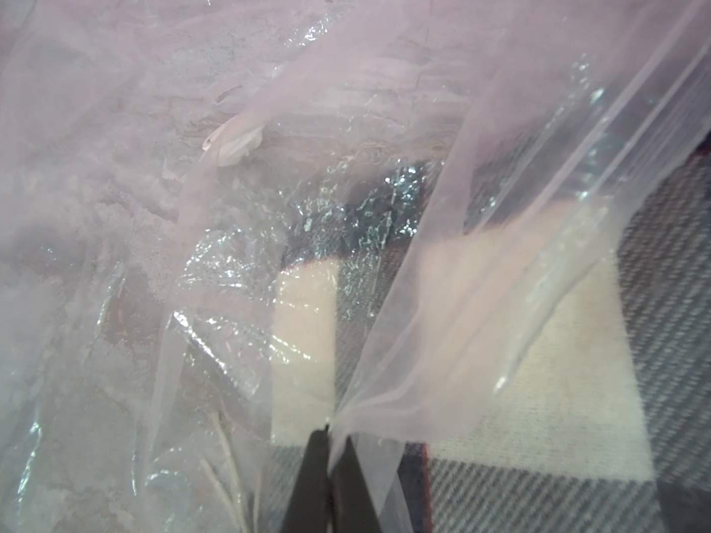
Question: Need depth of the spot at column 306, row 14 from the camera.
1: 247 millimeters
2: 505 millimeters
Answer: 1

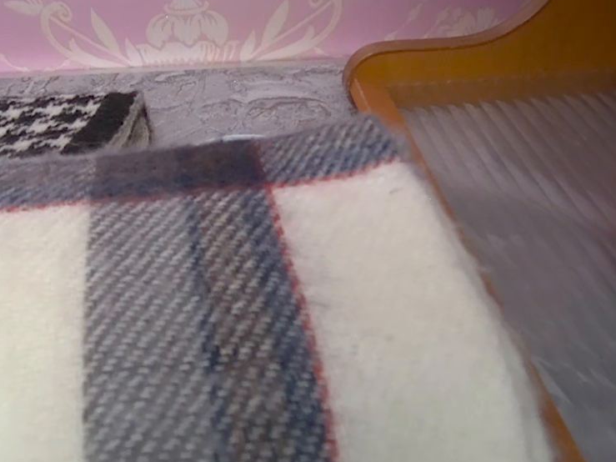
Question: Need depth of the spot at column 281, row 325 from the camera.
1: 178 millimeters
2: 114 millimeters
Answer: 2

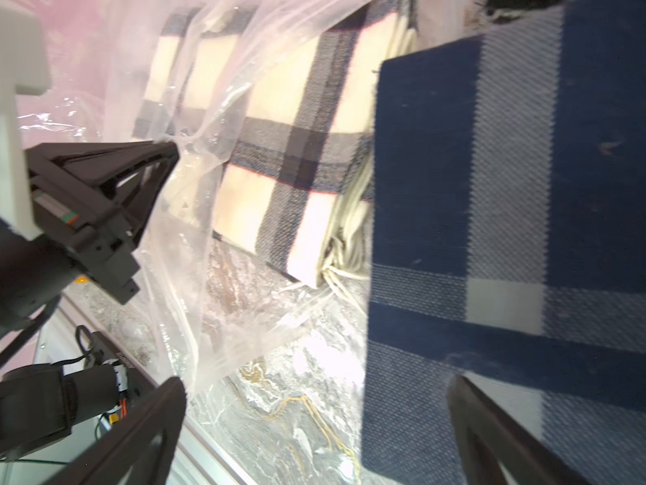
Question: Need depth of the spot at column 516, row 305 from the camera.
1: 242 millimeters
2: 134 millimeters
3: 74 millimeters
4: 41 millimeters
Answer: 2

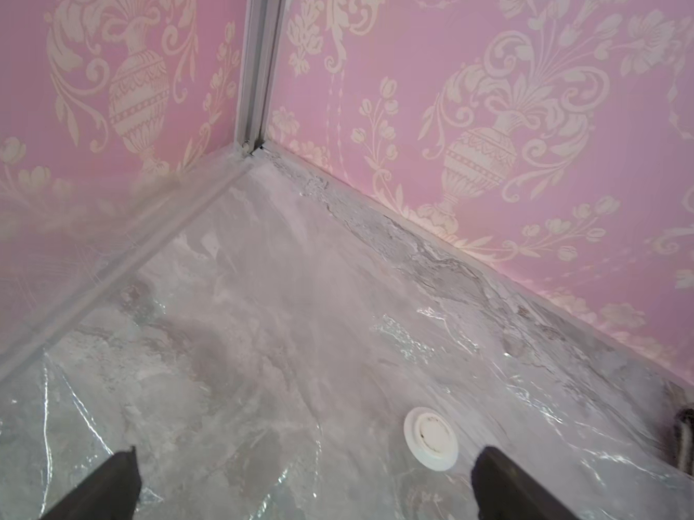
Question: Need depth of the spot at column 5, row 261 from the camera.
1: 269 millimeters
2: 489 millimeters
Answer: 1

